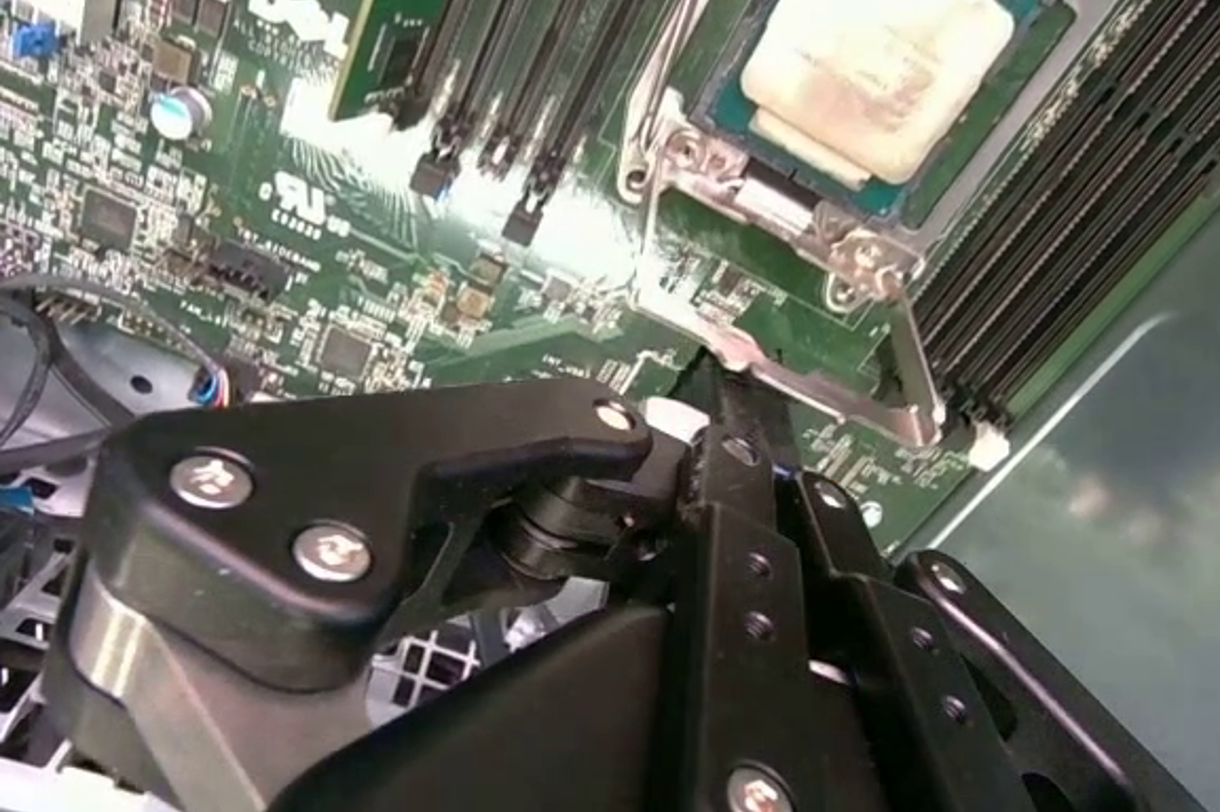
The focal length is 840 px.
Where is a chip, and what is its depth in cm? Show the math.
Location: (106, 218)
Edges: (81, 211), (133, 228)
Size in pixels = sqrt((133 - 81)^2 + (228 - 211)^2) = 55 px
Physical size: about 1.2 cm
Distance = focal length * physical size / size in pixels = 840 * 1.2 / 55 = 18.3 cm
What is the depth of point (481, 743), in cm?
6.4
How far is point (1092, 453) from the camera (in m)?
0.199
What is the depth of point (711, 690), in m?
0.071
